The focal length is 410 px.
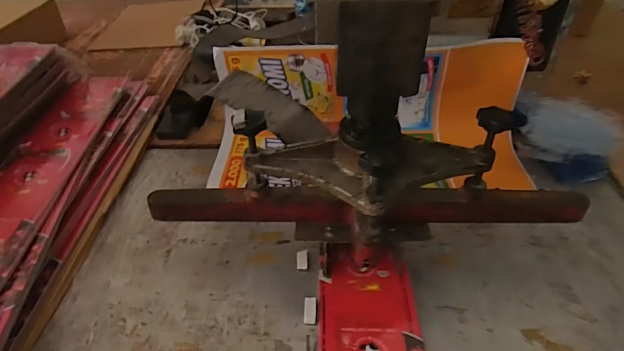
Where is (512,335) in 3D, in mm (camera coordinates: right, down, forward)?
(203, 163, 429)

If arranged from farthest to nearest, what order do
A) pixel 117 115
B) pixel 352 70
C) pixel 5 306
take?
pixel 117 115, pixel 5 306, pixel 352 70

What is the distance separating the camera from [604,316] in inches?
17.51

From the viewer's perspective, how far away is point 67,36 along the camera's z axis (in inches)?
40.82

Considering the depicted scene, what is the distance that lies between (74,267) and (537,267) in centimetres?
55.0

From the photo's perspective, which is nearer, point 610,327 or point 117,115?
point 610,327

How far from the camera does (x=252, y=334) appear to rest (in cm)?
43.2

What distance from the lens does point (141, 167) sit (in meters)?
0.645

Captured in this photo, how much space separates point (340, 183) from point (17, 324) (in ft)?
1.186

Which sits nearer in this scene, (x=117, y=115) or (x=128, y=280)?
(x=128, y=280)

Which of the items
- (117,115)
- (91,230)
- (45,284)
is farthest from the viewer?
(117,115)

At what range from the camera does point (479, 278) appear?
0.486 meters

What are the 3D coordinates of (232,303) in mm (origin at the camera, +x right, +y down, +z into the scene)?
(-90, 143, 459)

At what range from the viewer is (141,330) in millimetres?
435

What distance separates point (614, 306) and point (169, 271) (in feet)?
1.640

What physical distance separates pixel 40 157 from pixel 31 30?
495mm

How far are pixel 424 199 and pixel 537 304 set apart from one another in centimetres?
16.6

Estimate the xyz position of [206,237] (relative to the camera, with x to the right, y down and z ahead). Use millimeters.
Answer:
(-139, 81, 532)

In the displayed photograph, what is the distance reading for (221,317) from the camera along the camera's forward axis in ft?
1.465

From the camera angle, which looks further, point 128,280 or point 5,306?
point 128,280

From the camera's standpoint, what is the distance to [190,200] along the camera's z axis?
1.551 feet

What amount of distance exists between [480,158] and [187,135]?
0.496 m

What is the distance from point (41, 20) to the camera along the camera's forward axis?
37.22 inches
